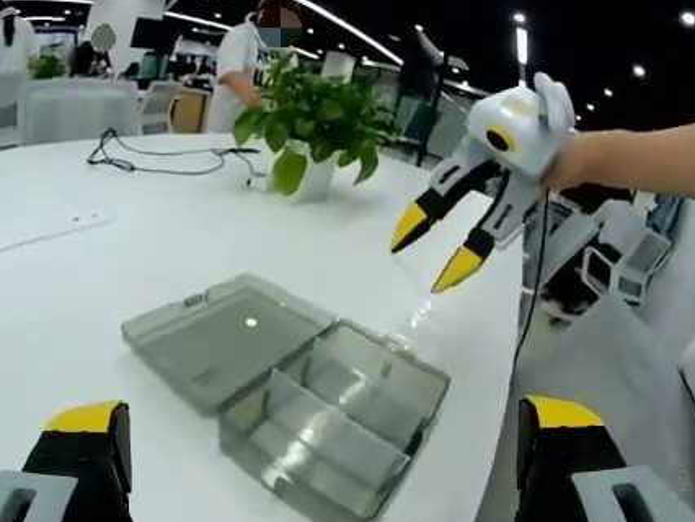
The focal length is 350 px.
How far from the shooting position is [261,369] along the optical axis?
0.25 metres

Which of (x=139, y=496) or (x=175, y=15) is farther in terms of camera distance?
(x=175, y=15)

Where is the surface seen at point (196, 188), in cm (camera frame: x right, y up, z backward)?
(-30.3, 14.7, -63.6)

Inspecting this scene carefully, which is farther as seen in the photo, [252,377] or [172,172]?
[172,172]

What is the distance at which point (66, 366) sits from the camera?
201mm

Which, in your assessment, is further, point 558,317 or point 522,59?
point 522,59

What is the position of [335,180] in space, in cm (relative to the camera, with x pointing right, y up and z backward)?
(-3.5, 24.1, -100.8)

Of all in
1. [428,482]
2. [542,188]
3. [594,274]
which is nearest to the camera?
[428,482]

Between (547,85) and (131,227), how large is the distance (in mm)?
524

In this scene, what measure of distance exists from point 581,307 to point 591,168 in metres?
2.65

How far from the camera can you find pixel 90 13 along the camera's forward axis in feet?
9.62

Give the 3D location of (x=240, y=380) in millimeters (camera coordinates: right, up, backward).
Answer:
(-77, -89, -234)

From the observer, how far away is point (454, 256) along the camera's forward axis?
27.8 centimetres

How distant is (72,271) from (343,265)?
0.38 m

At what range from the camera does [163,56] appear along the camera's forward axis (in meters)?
2.88

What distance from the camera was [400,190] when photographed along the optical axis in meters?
1.16

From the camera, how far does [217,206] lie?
0.58 m

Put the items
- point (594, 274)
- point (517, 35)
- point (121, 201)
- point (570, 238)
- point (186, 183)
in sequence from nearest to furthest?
point (121, 201), point (186, 183), point (570, 238), point (594, 274), point (517, 35)

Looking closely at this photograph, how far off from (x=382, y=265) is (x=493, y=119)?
1.163ft

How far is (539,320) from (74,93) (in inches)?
116.88

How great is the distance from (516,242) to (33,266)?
1.17 m

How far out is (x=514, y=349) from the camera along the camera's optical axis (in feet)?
1.43

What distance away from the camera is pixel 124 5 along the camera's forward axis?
3.23 metres
